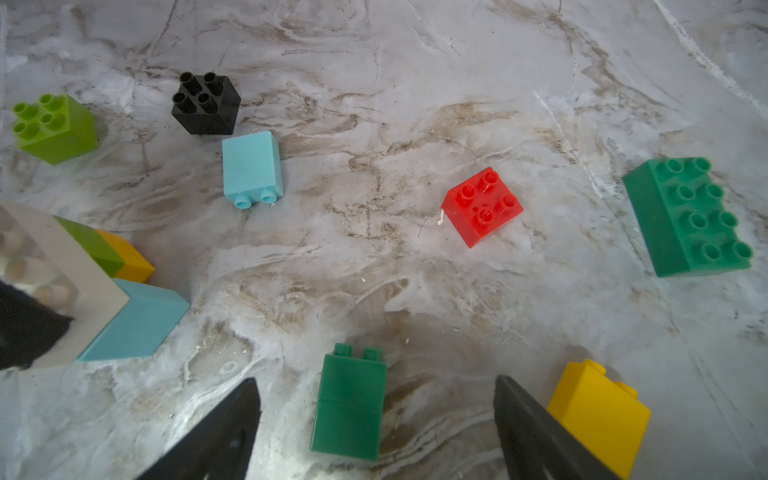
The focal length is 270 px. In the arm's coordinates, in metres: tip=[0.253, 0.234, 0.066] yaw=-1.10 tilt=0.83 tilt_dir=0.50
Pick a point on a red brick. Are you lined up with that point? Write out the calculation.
Red brick: at (482, 206)
Going straight down, the gripper lands at: (382, 381)
Error right in the picture: about 0.057 m
Error up in the picture: about 0.085 m
Picture right, in the arm's axes = (cos(yaw), sin(yaw)) = (cos(-1.10), sin(-1.10)) = (0.454, -0.891)
Picture up, in the arm's axes = (-sin(yaw), cos(yaw)) = (0.891, 0.454)
Move = error right * picture right + error up * picture up = 0.057 * (0.454, -0.891) + 0.085 * (0.891, 0.454) = (0.102, -0.012) m
Goal = tip + move = (0.253, 0.234) + (0.102, -0.012) = (0.355, 0.222) m
Distance to move = sqrt(0.102^2 + (-0.012)^2) = 0.103 m
Lined up (within 0.02 m)? 0.103 >= 0.02, so no
